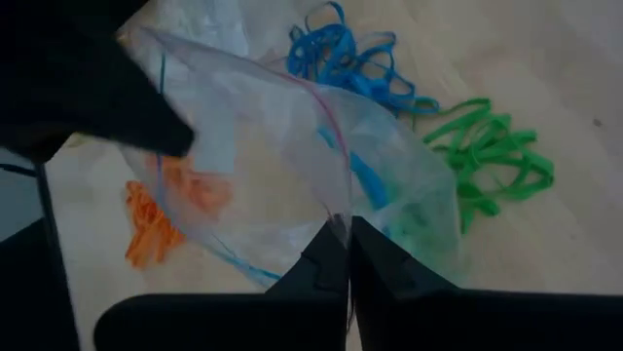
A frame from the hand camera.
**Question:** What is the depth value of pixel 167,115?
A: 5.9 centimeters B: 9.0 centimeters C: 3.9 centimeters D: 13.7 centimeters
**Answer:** D

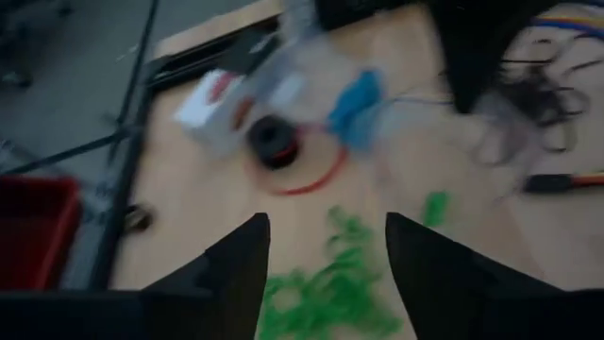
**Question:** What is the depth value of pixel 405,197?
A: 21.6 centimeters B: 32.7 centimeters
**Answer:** B

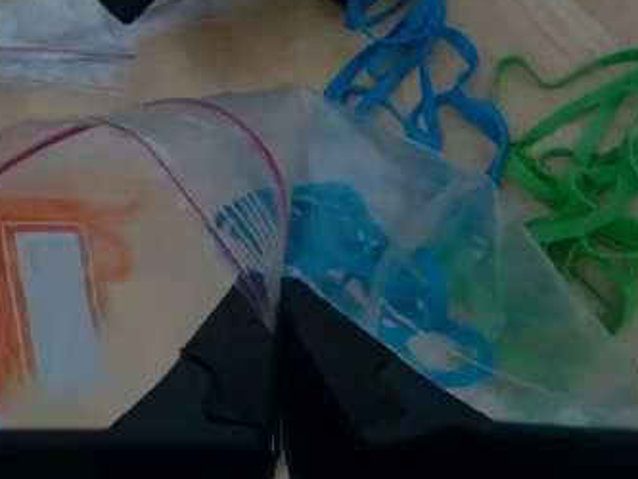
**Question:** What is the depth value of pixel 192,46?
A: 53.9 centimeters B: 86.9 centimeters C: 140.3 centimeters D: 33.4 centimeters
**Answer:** D

